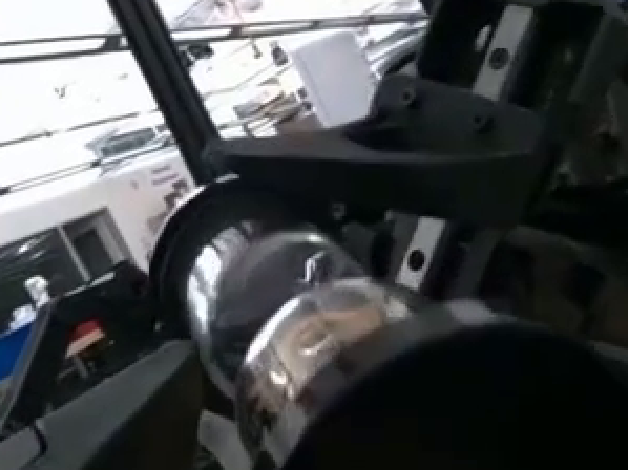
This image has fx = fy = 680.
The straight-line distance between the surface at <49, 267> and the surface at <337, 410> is 541 centimeters.
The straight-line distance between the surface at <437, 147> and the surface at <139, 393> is 12 centimeters.
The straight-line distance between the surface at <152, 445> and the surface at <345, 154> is 9 centimeters.
